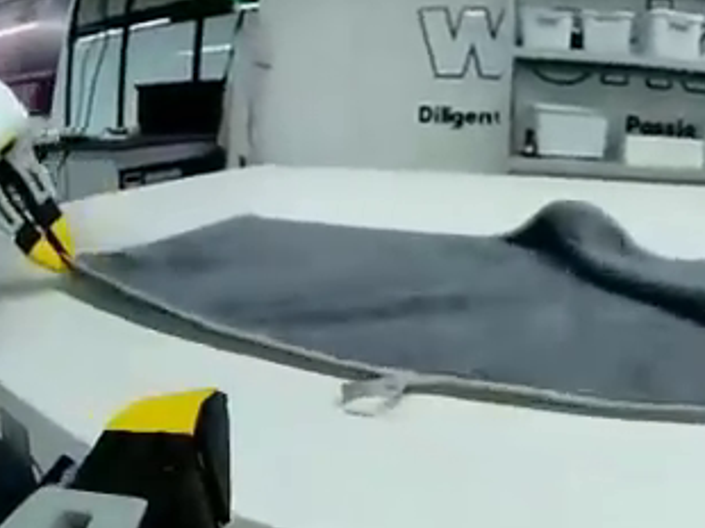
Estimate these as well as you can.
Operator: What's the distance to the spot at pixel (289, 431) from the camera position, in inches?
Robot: ~9.1 in
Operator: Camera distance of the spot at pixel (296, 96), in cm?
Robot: ~306.3 cm
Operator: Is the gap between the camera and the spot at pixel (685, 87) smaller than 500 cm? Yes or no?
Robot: Yes
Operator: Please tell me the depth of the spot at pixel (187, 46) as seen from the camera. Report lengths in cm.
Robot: ~400.9 cm
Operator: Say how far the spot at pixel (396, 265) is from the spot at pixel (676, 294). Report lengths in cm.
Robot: ~26.1 cm
